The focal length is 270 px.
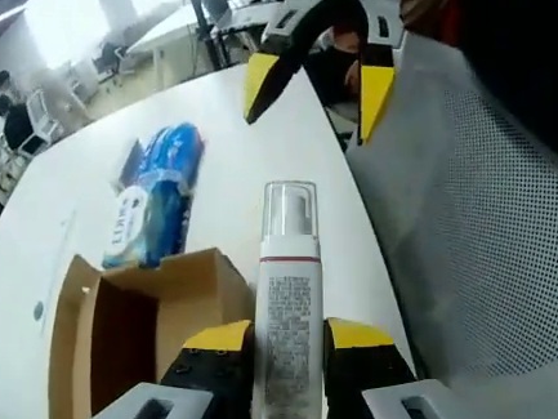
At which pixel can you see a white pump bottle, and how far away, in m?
[288, 329], 0.100 m

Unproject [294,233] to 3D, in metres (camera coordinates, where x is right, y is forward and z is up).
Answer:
(0.007, 0.123, -0.011)

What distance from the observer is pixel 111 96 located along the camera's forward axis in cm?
329.7

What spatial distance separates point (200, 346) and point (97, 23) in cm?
540.2

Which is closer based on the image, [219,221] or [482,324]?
[482,324]

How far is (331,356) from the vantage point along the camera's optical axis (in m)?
0.084

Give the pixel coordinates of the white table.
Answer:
(284, 156)

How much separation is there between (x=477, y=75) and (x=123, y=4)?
5.240 metres

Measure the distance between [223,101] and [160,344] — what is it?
1.733 ft

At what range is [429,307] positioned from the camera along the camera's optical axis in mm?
244

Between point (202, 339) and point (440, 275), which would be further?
point (440, 275)

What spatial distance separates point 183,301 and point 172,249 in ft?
0.251

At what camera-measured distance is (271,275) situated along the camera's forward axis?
113 mm

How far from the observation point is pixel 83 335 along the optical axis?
290 millimetres

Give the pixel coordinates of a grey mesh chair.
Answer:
(501, 279)

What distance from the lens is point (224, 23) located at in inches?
28.91

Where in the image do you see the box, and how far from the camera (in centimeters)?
(128, 337), 25.5 centimeters

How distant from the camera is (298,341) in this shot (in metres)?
0.097

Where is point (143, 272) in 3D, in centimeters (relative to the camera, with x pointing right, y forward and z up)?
(-14.2, 25.7, -6.7)

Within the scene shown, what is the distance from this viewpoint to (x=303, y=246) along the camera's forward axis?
11.8 centimetres

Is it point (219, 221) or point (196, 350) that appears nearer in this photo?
point (196, 350)
